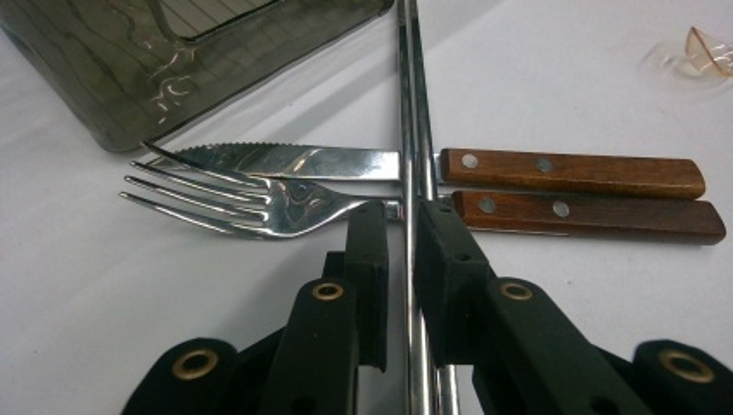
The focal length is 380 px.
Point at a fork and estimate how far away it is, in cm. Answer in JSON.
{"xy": [279, 208], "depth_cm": 13.0}
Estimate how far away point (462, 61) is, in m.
0.18
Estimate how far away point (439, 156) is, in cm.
13.5
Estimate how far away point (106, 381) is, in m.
0.10
